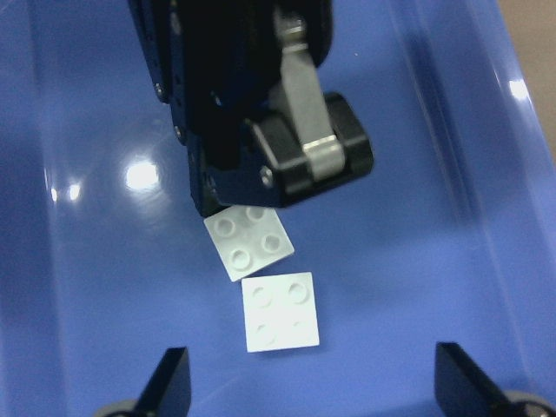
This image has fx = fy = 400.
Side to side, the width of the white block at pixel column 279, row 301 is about 0.03 metres.
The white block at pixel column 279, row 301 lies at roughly 0.18 metres from the camera.
